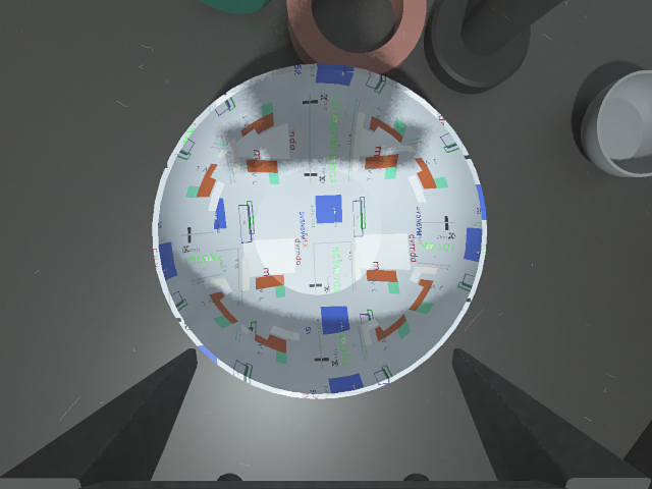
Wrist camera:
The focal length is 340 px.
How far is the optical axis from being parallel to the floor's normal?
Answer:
About 8°.
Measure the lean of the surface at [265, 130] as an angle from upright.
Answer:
About 40°.
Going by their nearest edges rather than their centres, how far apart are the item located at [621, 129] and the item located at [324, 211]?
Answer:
About 14.4 cm.
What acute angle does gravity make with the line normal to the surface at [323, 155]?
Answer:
About 34°.
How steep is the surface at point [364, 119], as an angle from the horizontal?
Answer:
About 55°.
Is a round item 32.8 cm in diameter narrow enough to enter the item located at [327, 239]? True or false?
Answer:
False.
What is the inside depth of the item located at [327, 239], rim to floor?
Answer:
About 7.8 cm.
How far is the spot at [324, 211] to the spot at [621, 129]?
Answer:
About 29.5 cm.
